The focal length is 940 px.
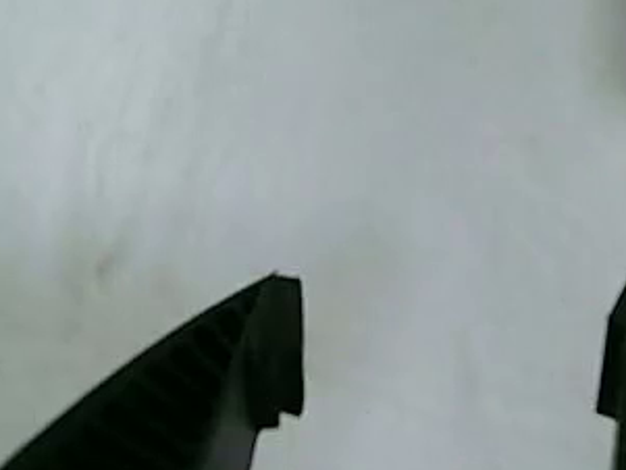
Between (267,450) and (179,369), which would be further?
(267,450)

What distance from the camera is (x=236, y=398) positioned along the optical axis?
0.112m

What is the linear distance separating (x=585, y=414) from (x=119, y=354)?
89 millimetres

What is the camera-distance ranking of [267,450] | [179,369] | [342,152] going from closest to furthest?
[179,369] < [267,450] < [342,152]

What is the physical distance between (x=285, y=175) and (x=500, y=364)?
2.30 inches

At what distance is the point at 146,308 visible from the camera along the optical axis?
0.190 metres

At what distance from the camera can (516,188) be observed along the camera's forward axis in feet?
0.629

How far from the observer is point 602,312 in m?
0.181

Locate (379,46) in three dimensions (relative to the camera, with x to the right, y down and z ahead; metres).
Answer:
(0.015, -0.042, 0.207)

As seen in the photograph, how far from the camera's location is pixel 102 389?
0.109 meters

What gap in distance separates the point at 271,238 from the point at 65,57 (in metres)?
0.066

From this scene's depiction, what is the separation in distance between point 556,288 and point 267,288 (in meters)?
0.079

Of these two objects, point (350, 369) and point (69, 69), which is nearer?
point (350, 369)

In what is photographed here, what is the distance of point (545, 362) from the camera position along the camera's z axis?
179 millimetres

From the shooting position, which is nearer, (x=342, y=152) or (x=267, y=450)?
(x=267, y=450)

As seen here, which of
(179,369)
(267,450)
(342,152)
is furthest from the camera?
(342,152)

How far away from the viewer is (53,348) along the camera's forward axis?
0.619ft

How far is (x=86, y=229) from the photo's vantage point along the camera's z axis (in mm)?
197

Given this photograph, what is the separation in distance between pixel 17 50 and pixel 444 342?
4.58 inches

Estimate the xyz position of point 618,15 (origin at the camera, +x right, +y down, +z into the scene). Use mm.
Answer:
(68, -49, 204)

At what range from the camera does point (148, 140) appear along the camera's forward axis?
0.667 feet

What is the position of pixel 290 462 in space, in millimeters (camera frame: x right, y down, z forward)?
(-4, 42, 177)
